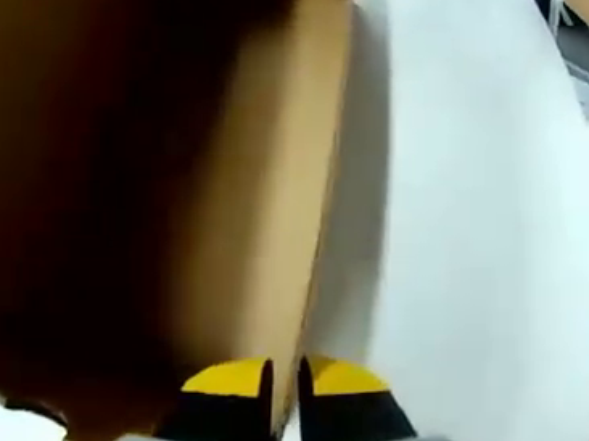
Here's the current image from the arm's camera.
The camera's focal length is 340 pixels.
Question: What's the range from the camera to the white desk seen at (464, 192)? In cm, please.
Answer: 18 cm

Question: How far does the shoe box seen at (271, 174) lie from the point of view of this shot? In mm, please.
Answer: 178 mm

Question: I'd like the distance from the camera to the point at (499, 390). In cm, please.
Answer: 15 cm

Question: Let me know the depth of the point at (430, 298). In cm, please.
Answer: 16 cm

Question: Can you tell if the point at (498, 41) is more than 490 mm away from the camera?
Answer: no

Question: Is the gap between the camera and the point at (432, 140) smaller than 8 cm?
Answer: no

